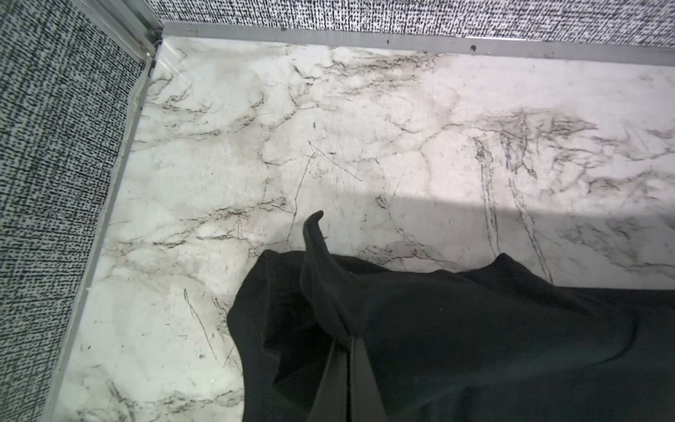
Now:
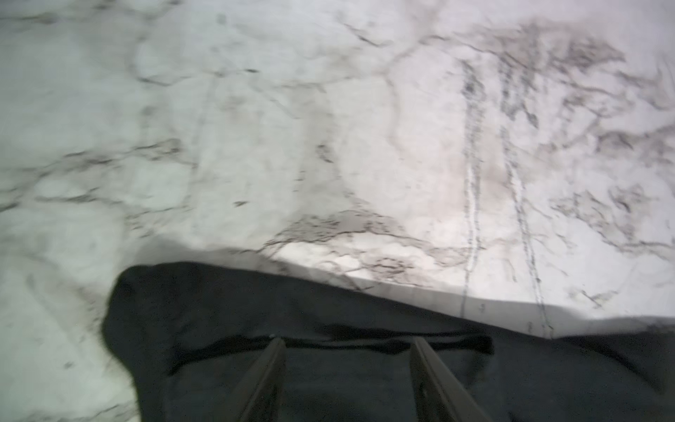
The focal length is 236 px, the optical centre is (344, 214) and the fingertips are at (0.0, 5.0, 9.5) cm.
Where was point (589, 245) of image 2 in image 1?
[599, 266]
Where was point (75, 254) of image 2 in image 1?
[214, 274]
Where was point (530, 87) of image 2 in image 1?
[526, 151]
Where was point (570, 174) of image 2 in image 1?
[570, 210]
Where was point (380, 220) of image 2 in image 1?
[423, 248]
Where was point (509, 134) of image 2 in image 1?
[515, 184]
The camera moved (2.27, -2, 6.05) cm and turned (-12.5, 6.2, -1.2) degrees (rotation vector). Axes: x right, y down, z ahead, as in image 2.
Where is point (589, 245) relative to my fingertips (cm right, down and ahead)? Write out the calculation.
In image 1: (599, 266)
Lens distortion: small
Corrected for the turn = (599, 266) rotated by (12.5, -6.2, 1.2) degrees = (544, 216)
Disparity in x = 544 - 589 = -45 px
Pixels from centre = 544 - 344 = 200 px
Depth = (focal length * move right - pixels from centre * move ahead) / disparity = (236 * 2.27 - 200 * 6.05) / (-45) = (535.72 - 1210) / (-45) = -674.28 / (-45) = 15.0 cm
Right of the camera ≈ 15.6 cm
Down from the camera ≈ 1.8 cm
Offset = (right, down, depth) - fingertips = (15.6, 1.8, 15.0) - (0.0, 5.0, 9.5) = (15.6, -3.2, 5.5) cm
Between the fingers? no
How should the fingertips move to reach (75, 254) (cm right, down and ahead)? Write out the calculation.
In image 1: (214, 274)
Lens distortion: small
Corrected for the turn = (214, 274) rotated by (12.5, -6.2, 1.2) degrees = (182, 220)
Disparity in x = 182 - 75 = 107 px
Pixels from centre = 182 - 344 = -162 px
Depth = (focal length * move right - pixels from centre * move ahead) / disparity = (236 * 2.27 - (-162) * 6.05) / 107 = (535.72 - (-980.1)) / 107 = 1515.82 / 107 = 14.2 cm
Right of the camera ≈ -16.3 cm
Down from the camera ≈ 2.2 cm
Offset = (right, down, depth) - fingertips = (-16.3, 2.2, 14.2) - (0.0, 5.0, 9.5) = (-16.3, -2.8, 4.7) cm
Between the fingers? no
